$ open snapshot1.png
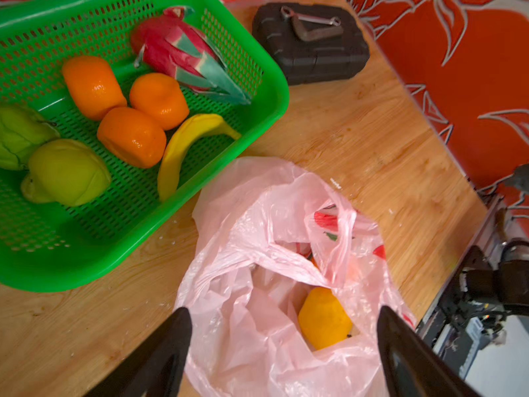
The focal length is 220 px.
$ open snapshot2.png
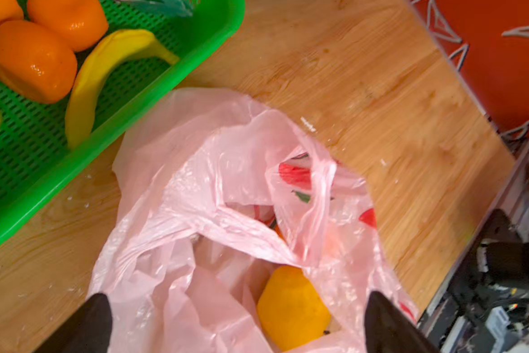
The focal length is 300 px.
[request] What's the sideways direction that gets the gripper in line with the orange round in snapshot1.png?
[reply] left
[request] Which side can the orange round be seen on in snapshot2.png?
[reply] left
